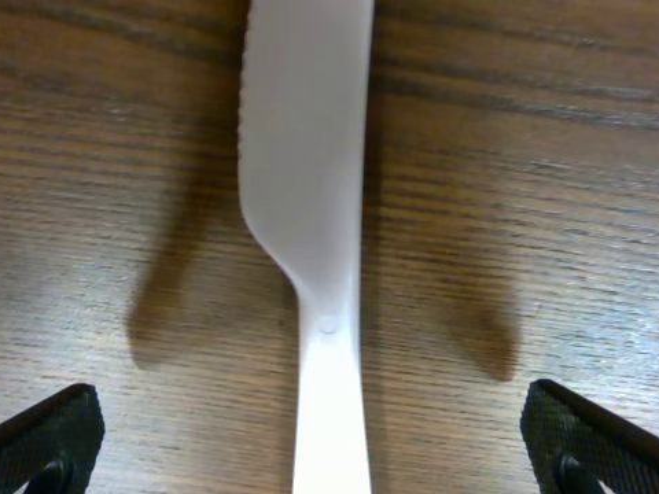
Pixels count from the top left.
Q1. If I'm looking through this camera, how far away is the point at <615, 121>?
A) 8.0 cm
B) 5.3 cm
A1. A

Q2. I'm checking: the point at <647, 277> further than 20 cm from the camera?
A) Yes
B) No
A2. B

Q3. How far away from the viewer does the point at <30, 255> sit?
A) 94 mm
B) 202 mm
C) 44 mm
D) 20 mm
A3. A

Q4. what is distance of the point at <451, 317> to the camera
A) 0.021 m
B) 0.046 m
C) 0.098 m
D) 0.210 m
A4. C

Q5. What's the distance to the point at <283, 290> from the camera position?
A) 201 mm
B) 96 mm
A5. B

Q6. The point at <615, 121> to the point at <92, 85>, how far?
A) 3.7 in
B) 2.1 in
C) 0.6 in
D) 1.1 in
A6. A

